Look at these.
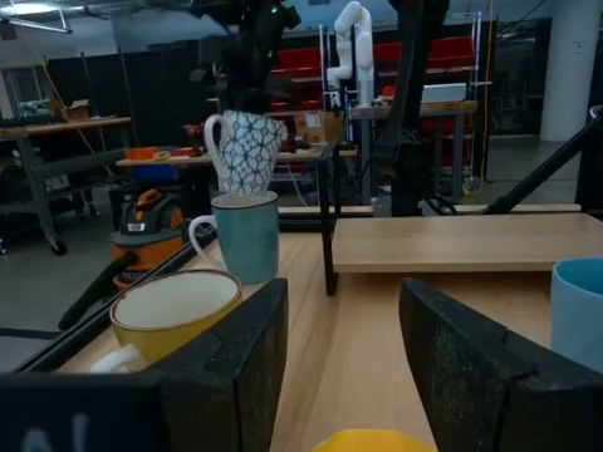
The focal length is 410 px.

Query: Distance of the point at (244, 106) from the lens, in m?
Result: 0.57 m
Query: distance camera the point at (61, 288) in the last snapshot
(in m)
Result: 3.22 m
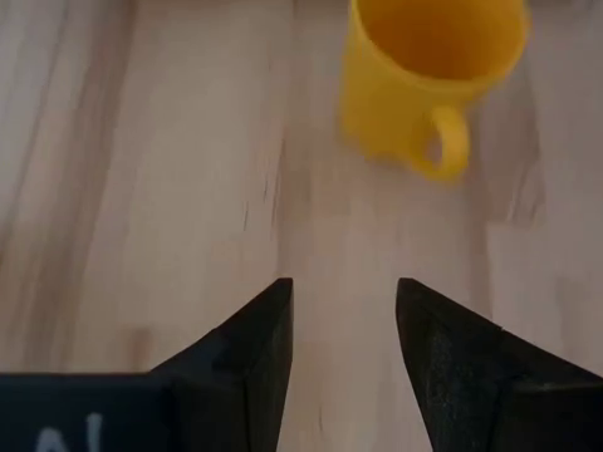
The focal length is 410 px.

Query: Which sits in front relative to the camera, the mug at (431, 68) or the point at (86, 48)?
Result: the mug at (431, 68)
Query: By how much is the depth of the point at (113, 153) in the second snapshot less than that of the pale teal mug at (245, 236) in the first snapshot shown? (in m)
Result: 0.29 m
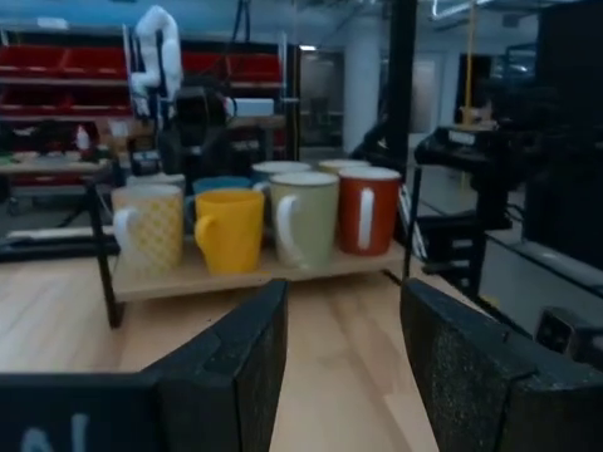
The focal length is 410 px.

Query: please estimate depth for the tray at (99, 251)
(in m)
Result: 0.47 m
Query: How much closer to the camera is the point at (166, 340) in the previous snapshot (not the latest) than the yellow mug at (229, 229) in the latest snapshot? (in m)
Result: 0.28 m
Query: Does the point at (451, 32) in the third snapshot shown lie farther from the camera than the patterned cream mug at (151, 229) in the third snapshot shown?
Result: yes
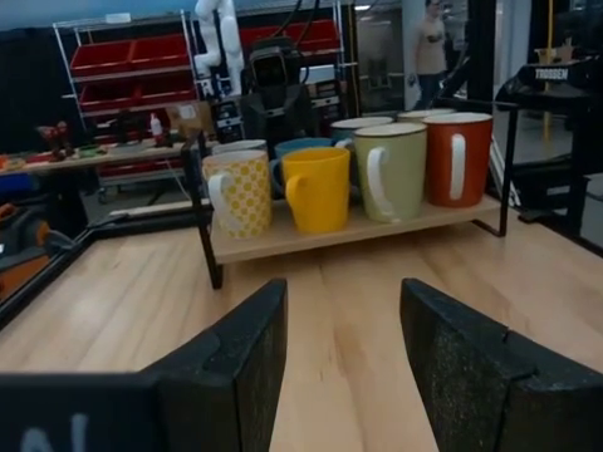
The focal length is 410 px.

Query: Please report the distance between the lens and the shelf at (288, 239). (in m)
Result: 0.53 m
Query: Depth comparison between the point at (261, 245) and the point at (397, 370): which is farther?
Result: the point at (261, 245)
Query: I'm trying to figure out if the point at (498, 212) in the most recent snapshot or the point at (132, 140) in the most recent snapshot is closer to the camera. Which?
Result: the point at (498, 212) in the most recent snapshot
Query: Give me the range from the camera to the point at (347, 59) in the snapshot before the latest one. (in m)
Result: 4.21 m
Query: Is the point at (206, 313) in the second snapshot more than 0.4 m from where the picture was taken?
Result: no
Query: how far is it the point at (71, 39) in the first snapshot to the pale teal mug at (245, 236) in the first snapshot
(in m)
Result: 5.74 m
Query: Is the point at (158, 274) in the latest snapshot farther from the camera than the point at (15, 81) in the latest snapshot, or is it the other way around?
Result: the point at (15, 81) in the latest snapshot
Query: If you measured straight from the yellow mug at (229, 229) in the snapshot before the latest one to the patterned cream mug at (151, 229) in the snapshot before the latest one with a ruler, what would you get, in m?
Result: 0.10 m
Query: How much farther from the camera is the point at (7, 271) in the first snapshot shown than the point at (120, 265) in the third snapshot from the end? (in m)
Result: 3.38 m
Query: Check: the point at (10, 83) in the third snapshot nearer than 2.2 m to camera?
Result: no
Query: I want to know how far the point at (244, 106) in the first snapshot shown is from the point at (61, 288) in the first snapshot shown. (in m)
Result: 3.28 m
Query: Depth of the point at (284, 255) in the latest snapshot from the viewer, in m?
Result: 0.59 m
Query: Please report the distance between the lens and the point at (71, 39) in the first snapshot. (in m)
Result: 5.05 m
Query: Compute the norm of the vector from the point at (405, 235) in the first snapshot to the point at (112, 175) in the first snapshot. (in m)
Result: 4.62 m
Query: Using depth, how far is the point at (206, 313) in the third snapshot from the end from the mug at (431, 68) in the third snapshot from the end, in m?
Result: 0.20 m
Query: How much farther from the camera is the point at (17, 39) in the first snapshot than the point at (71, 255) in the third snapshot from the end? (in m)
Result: 4.74 m
